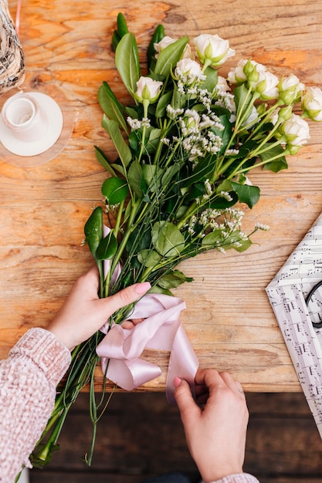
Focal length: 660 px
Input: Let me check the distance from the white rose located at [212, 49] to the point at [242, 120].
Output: 102mm
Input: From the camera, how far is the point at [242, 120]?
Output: 901mm
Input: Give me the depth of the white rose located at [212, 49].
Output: 879mm
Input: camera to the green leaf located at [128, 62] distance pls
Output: 947mm
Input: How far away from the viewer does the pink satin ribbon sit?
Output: 947mm
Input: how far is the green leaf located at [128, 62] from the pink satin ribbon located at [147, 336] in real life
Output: 393mm
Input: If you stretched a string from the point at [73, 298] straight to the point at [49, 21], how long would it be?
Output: 446mm
